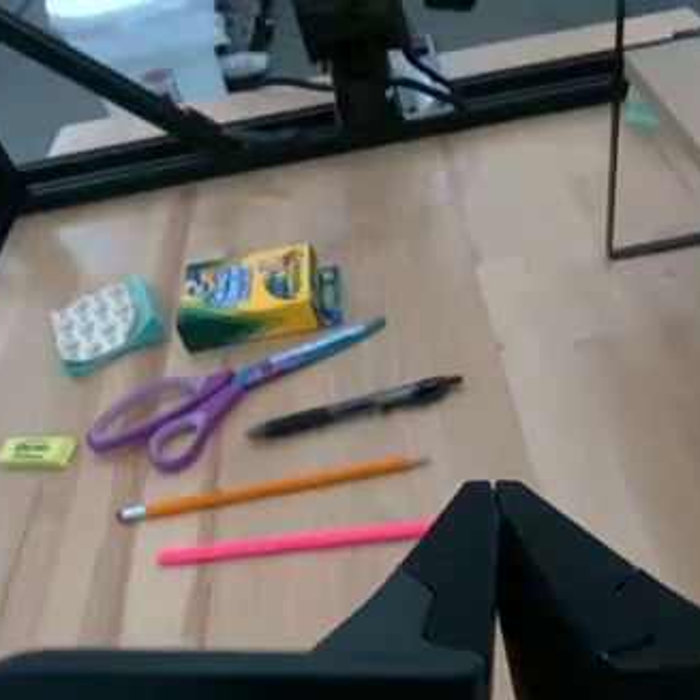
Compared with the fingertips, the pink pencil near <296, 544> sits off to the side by 0.080 meters to the left.
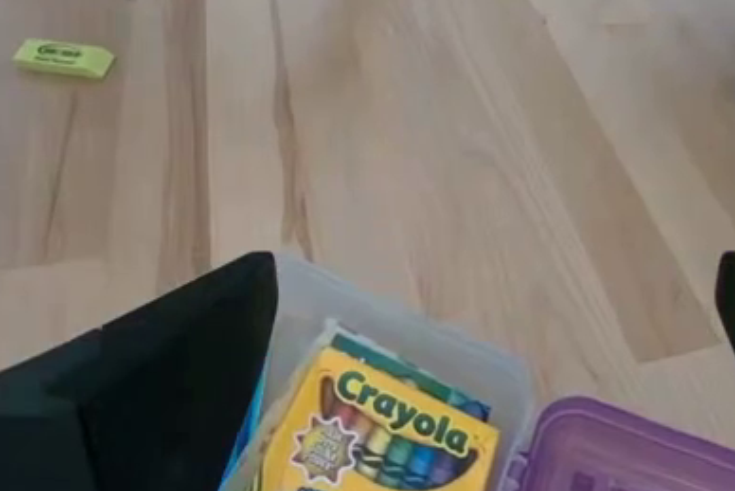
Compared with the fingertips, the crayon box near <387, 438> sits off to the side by 0.027 meters to the left.
